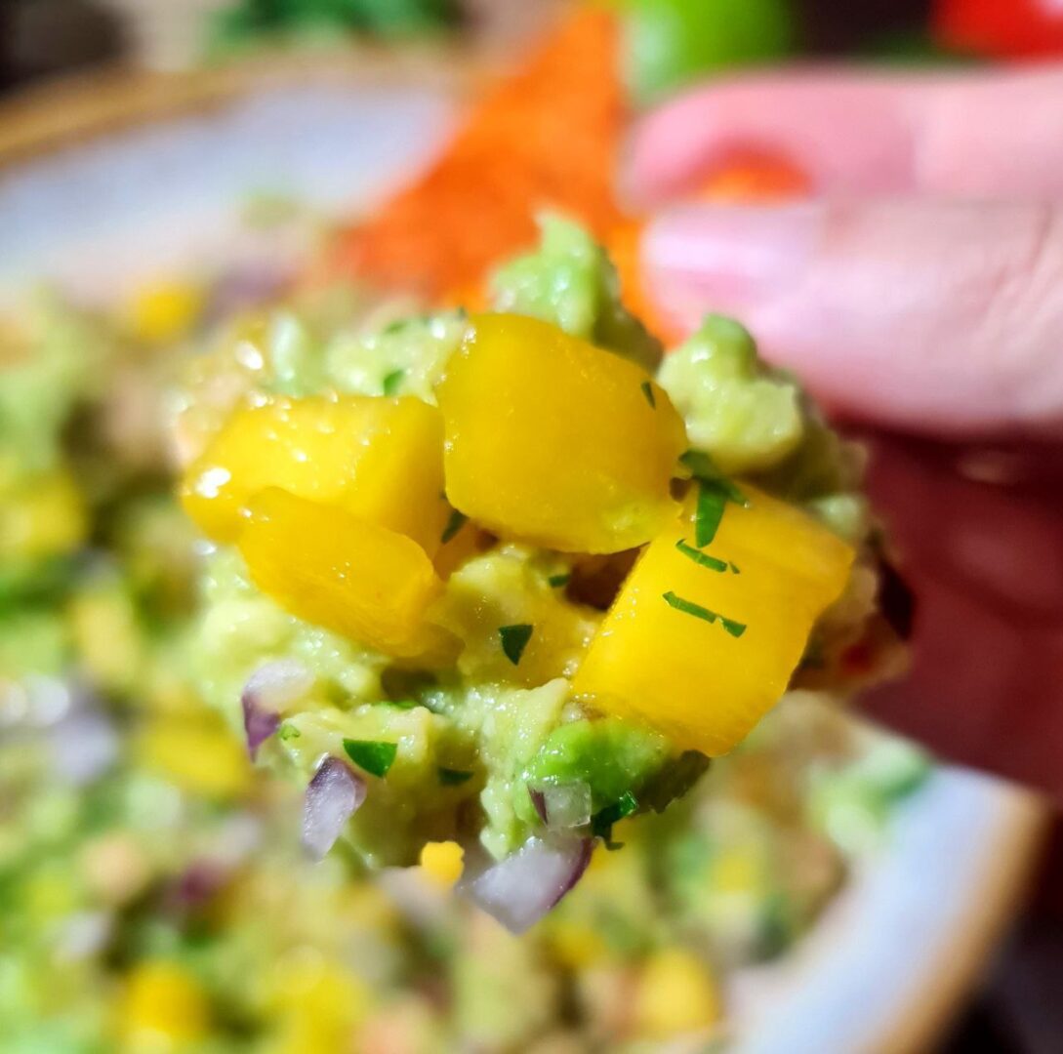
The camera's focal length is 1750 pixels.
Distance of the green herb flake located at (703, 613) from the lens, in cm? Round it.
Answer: 12
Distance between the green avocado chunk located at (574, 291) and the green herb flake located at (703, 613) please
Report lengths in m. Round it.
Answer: 0.03
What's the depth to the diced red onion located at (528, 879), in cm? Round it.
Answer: 13
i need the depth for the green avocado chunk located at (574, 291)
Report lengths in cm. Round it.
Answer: 14
